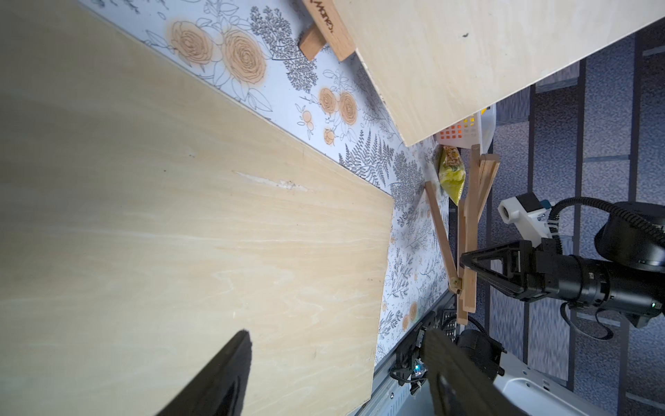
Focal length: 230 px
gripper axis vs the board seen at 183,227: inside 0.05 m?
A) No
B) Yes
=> A
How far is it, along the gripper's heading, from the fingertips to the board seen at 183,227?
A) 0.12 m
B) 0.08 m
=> B
